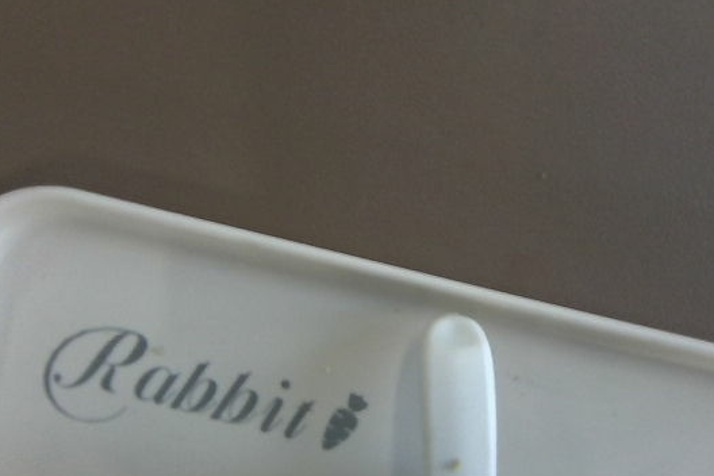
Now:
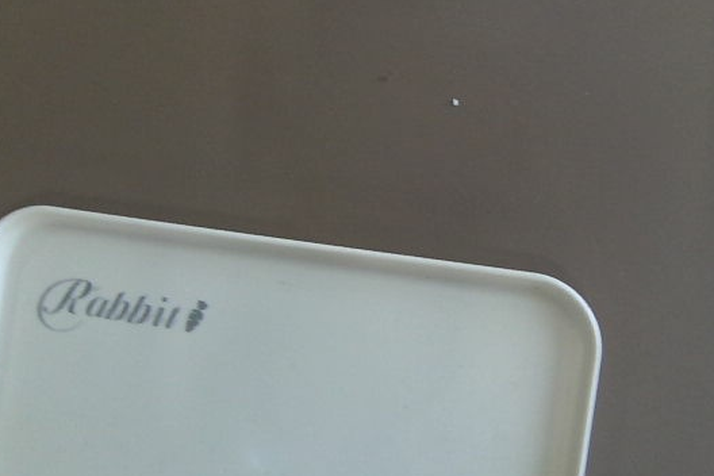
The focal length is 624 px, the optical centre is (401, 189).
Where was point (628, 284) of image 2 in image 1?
out of view
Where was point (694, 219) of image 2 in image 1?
out of view
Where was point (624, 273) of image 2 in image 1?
out of view
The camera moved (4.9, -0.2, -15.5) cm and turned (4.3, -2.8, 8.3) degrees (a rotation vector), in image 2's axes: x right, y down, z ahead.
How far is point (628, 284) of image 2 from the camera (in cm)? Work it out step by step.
In image 1: out of view, so can't triangulate
Estimated depth: about 30.7 cm
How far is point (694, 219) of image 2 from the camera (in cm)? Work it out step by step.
In image 1: out of view, so can't triangulate
Estimated depth: about 30.4 cm
